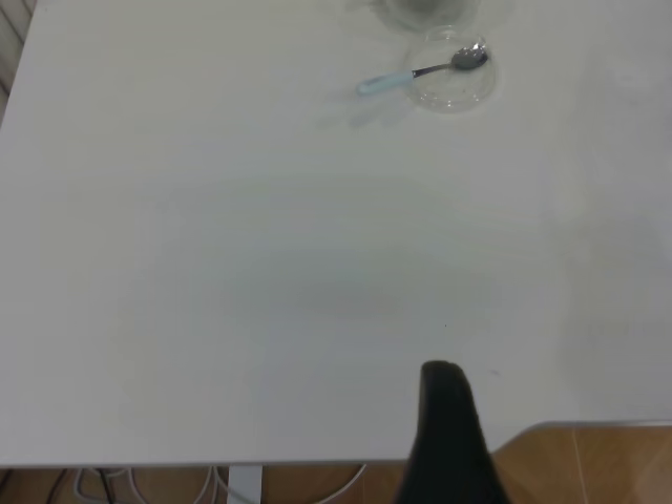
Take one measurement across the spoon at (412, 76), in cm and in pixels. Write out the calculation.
Real size ~ 12.4 cm
Edge pixels: (360, 94), (486, 52)
Apparent size = sqrt((486 - 360)**2 + (94 - 52)**2) = 133 px
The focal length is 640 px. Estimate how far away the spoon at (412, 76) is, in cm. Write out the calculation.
Depth = focal length * real size / apparent size = 640 * 12.4 / 133 = 59.7 cm
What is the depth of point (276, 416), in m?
0.46
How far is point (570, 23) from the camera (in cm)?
61.1
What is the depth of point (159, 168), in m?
0.55
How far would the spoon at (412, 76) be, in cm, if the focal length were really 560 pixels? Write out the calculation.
Depth = focal length * real size / apparent size = 560 * 12.4 / 133 = 52.2 cm
